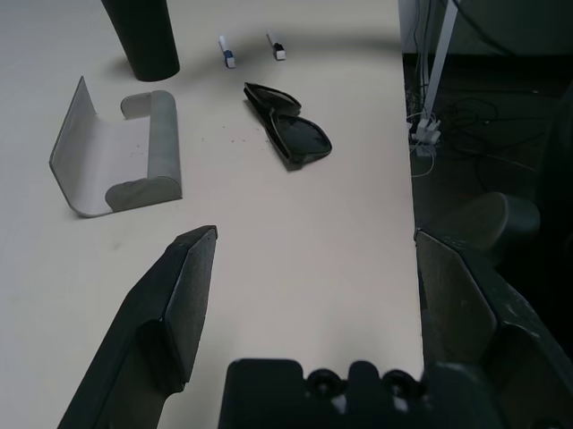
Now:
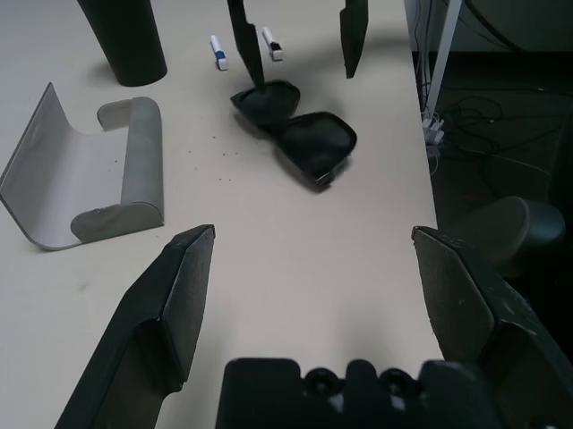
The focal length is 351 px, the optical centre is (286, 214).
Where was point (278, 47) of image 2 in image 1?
[281, 48]
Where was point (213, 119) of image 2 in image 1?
[223, 111]
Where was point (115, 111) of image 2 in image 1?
[136, 102]
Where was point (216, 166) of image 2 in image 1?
[226, 151]
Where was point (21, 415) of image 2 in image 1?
[76, 337]
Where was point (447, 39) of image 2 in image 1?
[444, 42]
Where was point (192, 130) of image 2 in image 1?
[204, 120]
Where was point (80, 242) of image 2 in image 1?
[111, 211]
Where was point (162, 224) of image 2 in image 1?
[181, 198]
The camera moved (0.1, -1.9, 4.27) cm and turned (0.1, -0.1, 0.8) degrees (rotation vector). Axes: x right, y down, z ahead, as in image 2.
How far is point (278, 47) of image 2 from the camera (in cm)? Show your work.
In image 1: (281, 48)
Lens distortion: small
Without the rotation = (281, 48) rotated by (-0.1, 0.1, -0.8) degrees = (279, 49)
Shift in y = 49 - 47 = 2 px, too small to triangulate
Depth ≈ 42.0 cm
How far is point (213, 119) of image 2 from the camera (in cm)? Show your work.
In image 1: (223, 111)
Lens distortion: small
Without the rotation = (223, 111) rotated by (-0.1, 0.1, -0.8) degrees = (222, 113)
Shift in x = 222 - 213 = 9 px, too small to triangulate
Depth ≈ 33.6 cm
